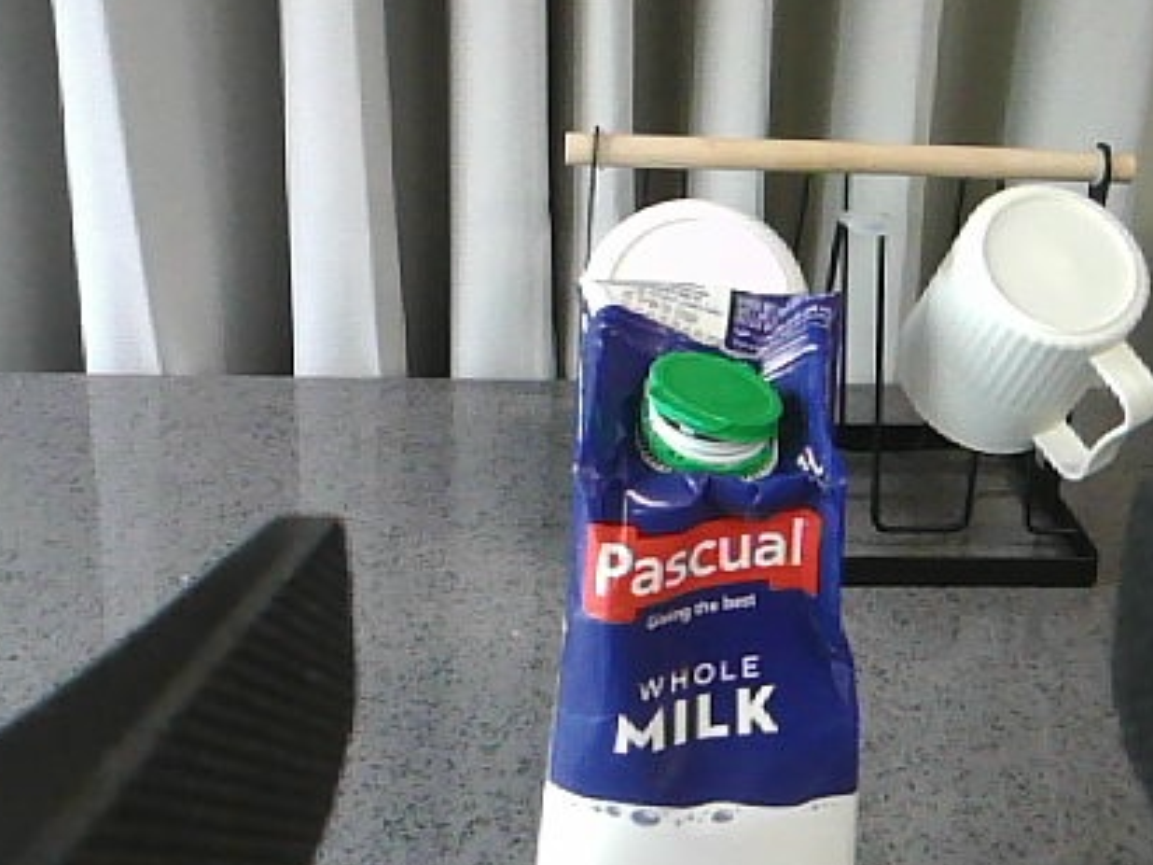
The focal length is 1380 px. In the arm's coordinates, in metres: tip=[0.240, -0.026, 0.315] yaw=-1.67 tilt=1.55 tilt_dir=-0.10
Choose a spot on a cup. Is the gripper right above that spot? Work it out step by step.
Cup: pixel (1034, 300)
Spot straight below the gripper: below the image
Offset right in the image ≈ 0.121 m
Offset up in the image ≈ 0.388 m
Image right, in the arm's axes = (cos(yaw), sin(yaw)) = (cos(-1.67), sin(-1.67)) = (-0.099, -0.995)
Image up, in the arm's axes = (-sin(yaw), cos(yaw)) = (0.995, -0.099)
Move = offset right × image right + offset up × image up = 0.121 × (-0.099, -0.995) + 0.388 × (0.995, -0.099) = (0.374, -0.159) m
Target = tip + move = (0.240, -0.026) + (0.374, -0.159) = (0.614, -0.185) m
Length of the move = √(0.374² + (-0.159)²) = 0.406 m
Lined up (within 0.02 m)? 0.406 ≥ 0.02, so no
